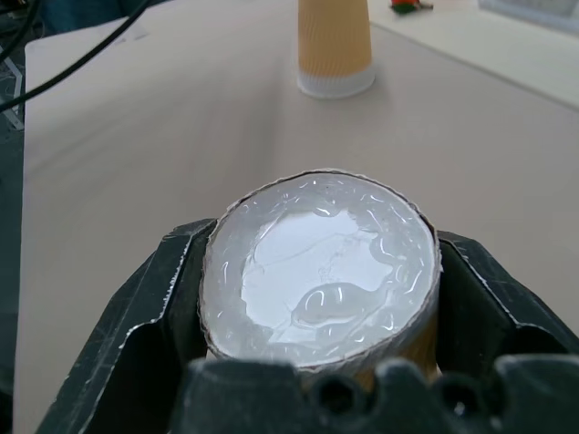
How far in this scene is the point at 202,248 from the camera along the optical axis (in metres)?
0.082

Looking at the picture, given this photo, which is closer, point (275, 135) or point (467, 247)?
point (467, 247)

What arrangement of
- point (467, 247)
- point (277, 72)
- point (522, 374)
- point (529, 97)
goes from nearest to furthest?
1. point (522, 374)
2. point (467, 247)
3. point (529, 97)
4. point (277, 72)

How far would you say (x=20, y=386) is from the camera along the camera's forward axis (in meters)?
0.171

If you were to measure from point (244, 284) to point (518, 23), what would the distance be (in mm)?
471

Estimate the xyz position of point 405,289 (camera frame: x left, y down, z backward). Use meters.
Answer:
(-0.022, 0.014, -0.070)

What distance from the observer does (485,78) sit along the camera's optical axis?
0.321 metres

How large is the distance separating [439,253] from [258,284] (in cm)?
3.8

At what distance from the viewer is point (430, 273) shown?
0.070 m

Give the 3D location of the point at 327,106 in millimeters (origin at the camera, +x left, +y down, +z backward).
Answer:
(-34, -99, -323)

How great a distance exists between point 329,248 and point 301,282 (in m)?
0.011

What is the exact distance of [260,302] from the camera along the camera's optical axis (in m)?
0.072

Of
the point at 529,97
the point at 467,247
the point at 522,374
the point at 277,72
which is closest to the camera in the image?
the point at 522,374

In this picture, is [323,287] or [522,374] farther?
[323,287]

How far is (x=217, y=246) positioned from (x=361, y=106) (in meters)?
0.269

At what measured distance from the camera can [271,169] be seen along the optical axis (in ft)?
0.875

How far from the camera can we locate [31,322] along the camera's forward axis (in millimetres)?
196

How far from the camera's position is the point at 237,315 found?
70 mm

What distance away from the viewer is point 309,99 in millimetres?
335

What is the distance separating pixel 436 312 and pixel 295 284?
29 mm

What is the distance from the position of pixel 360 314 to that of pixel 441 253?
0.95 inches

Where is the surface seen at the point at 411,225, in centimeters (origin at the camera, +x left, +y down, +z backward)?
(-2.7, 0.2, -7.9)

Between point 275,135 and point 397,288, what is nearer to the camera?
point 397,288
